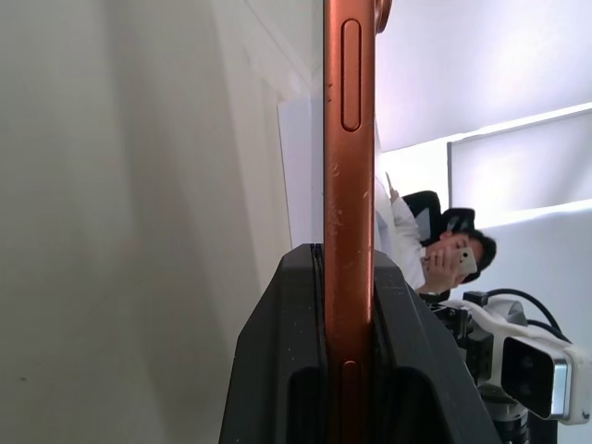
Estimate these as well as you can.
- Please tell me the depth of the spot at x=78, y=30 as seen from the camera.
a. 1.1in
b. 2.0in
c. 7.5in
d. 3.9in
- d
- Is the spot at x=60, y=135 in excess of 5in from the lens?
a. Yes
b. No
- b
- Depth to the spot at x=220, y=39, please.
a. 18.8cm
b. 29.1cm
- a
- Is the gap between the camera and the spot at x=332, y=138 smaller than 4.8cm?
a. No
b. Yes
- a
